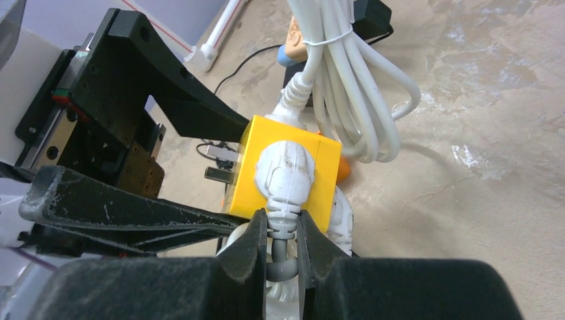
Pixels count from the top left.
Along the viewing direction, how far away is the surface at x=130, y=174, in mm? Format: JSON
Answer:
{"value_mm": 176}
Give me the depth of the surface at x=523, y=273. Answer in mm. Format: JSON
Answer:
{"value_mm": 196}
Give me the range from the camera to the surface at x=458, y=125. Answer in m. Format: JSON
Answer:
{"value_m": 0.256}
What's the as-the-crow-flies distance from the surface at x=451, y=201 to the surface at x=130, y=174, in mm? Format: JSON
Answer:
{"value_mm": 241}
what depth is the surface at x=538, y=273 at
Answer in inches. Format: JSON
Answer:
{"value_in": 7.5}
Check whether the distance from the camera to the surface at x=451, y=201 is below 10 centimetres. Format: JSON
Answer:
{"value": false}
